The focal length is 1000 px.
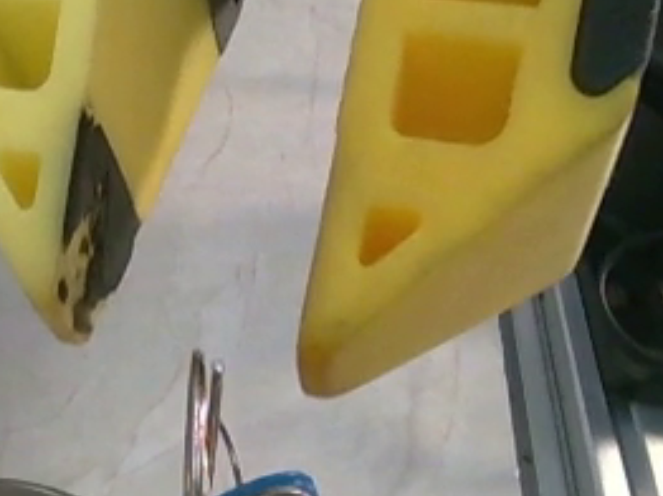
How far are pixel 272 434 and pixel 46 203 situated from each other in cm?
23.5

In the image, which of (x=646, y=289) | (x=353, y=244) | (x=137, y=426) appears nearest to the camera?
(x=353, y=244)

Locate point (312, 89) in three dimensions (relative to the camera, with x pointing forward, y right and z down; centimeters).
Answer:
(48.3, -1.0, -7.7)

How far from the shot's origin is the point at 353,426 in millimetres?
331

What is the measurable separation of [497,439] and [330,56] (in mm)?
239

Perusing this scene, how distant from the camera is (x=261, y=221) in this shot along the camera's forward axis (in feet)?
1.31

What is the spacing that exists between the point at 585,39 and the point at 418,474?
0.25m

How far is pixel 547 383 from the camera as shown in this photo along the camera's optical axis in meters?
0.37

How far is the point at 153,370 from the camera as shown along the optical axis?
13.00 inches

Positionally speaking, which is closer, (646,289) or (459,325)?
(459,325)

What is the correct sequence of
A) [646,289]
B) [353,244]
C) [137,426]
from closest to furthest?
1. [353,244]
2. [137,426]
3. [646,289]

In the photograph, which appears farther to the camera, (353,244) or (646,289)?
(646,289)

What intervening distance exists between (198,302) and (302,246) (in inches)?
2.12

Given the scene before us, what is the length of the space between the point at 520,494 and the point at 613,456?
39 millimetres

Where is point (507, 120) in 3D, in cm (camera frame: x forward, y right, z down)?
(9.1, 1.5, -1.1)

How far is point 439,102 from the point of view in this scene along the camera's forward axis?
0.322 feet

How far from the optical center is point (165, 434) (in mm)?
312

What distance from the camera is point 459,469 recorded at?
328 millimetres

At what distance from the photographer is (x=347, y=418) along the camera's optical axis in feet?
1.09

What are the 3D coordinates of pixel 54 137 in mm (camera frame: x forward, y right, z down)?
(95, -27, -11)

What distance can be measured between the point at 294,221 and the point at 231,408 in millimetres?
103

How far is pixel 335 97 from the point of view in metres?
0.48
